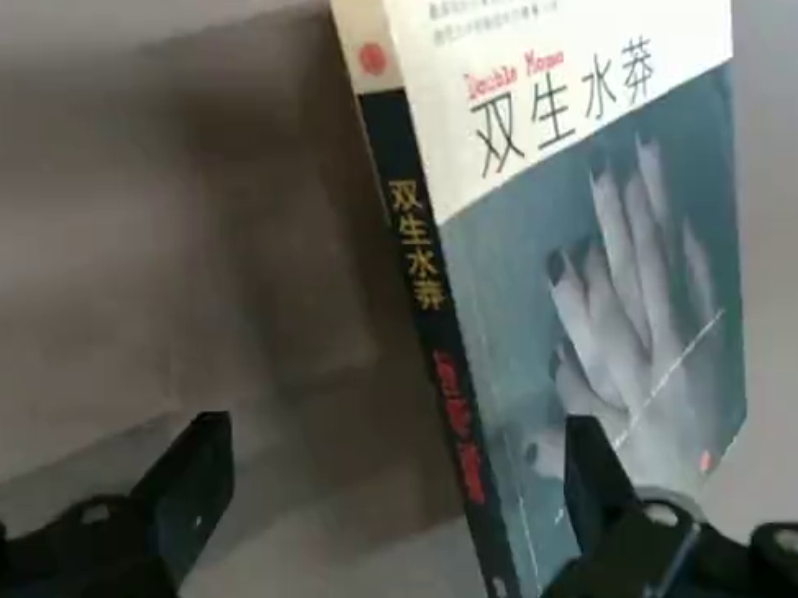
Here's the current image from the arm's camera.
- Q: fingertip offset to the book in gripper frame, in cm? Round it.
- 3 centimeters right; 8 centimeters up; 1 centimeter forward
